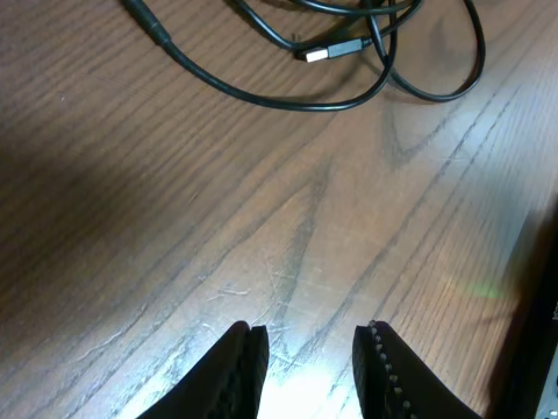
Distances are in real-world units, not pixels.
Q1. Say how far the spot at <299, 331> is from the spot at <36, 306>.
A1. 11.1 cm

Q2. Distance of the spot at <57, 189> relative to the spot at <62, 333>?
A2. 5.4 cm

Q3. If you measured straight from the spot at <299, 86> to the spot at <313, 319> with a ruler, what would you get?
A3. 12.4 cm

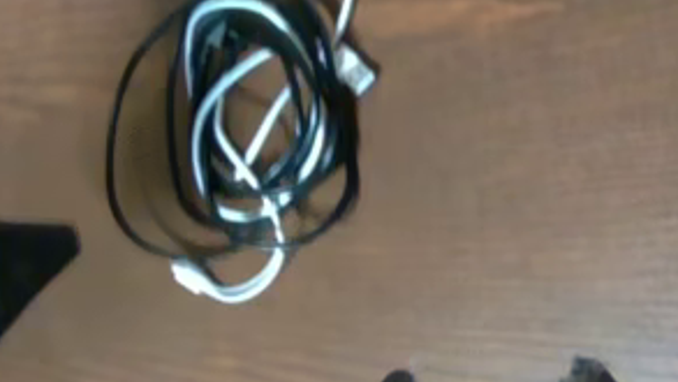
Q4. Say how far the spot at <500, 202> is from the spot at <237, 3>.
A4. 17.1 cm

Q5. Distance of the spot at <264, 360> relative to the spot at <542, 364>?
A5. 15.2 cm

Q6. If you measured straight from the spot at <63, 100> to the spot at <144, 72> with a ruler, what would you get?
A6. 8.1 cm

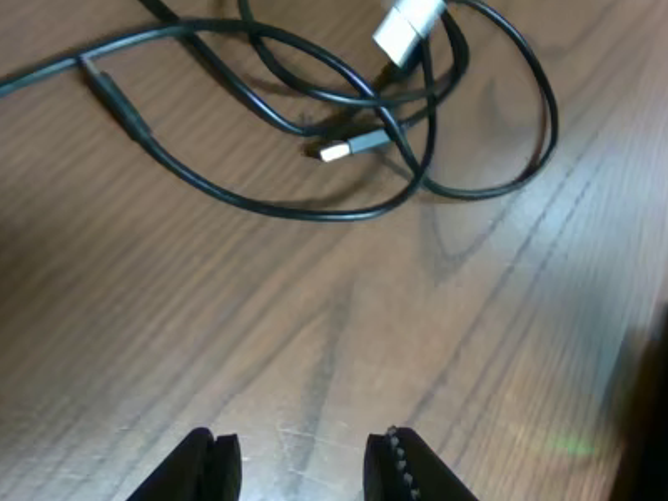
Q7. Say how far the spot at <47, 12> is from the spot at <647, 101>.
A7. 40.6 cm

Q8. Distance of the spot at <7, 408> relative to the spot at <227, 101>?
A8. 13.5 cm

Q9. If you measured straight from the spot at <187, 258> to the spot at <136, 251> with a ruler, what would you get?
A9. 1.8 cm

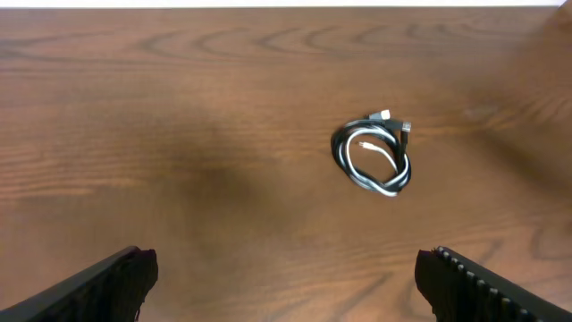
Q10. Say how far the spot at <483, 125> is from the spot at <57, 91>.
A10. 69.8 cm

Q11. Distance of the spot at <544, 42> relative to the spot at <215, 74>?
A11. 79.1 cm

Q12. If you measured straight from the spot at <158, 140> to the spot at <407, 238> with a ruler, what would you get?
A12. 36.9 cm

